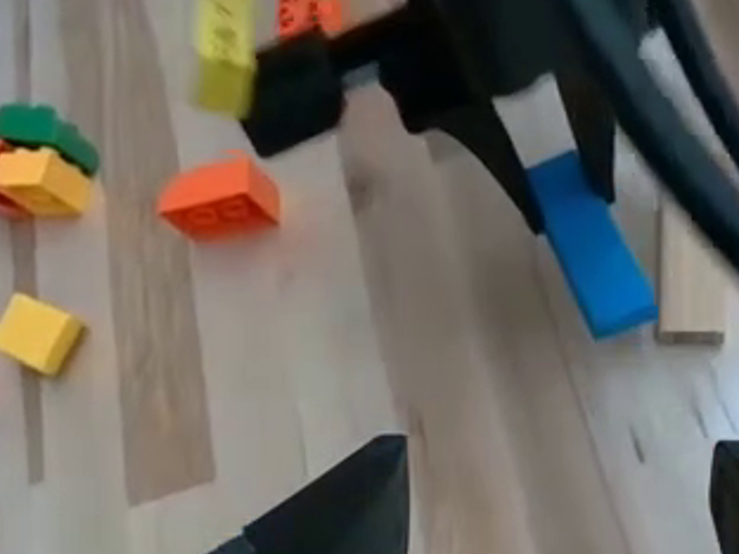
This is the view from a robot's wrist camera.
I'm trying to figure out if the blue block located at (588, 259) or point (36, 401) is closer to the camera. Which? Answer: The blue block located at (588, 259).
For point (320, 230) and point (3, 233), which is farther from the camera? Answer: Point (3, 233).
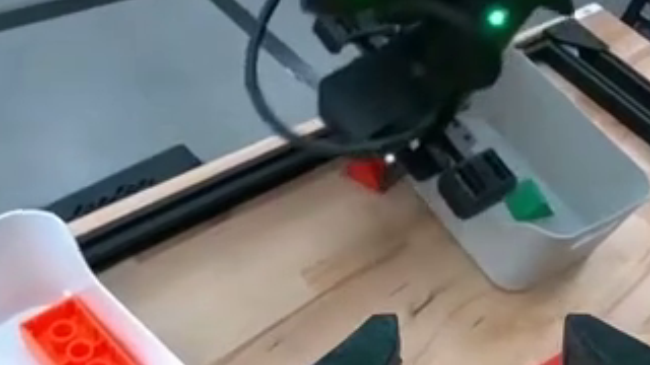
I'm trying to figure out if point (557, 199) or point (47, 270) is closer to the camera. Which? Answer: Point (47, 270).
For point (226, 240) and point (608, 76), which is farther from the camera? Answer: Point (608, 76).
